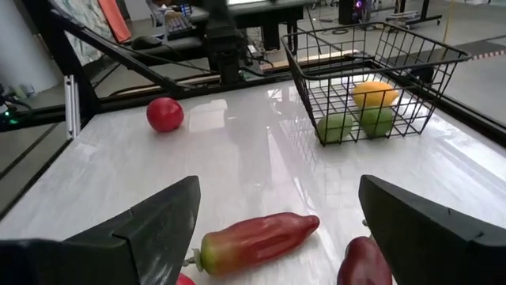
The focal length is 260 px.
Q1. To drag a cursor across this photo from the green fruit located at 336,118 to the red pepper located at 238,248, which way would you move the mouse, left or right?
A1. left

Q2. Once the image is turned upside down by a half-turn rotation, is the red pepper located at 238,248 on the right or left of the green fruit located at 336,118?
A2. right

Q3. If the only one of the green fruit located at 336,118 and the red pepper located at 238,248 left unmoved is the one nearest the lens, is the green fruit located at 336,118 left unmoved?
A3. no

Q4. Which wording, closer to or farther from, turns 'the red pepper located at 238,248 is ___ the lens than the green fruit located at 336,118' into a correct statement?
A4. closer to

